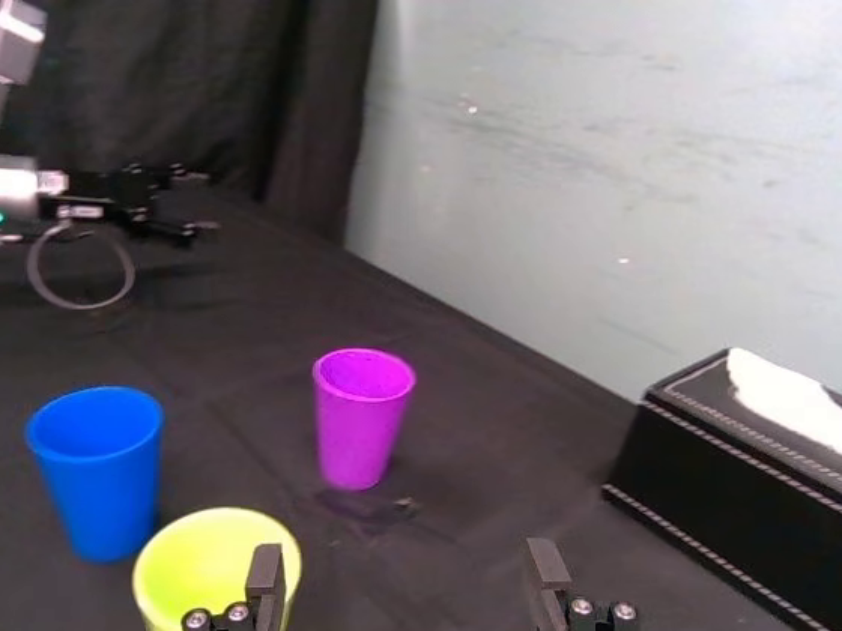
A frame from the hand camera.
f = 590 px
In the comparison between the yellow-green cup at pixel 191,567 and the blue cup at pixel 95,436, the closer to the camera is the yellow-green cup.
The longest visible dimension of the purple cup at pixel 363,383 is 96 millimeters.
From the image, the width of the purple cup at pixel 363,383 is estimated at 56 millimeters.
